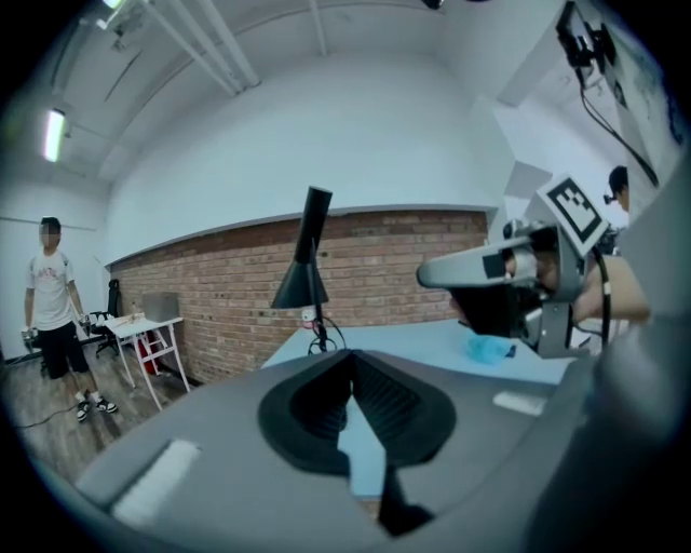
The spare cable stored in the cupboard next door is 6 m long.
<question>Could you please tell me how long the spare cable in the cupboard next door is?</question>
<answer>The spare cable is 6 m long.</answer>
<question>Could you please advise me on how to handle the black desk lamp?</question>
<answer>Please move it gently and keep its cord from snagging.</answer>
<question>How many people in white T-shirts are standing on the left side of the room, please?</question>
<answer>Just one person.</answer>
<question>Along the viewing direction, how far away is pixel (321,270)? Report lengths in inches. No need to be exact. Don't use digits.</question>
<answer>Thirty-eight inches</answer>
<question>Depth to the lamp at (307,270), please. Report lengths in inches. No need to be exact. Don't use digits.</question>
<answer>Thirteen inches</answer>
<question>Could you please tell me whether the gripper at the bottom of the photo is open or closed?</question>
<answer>The gripper looks partly open, with a gap between its two dark fingers.</answer>
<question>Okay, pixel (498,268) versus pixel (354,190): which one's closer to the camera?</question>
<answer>Pixel (498,268)</answer>
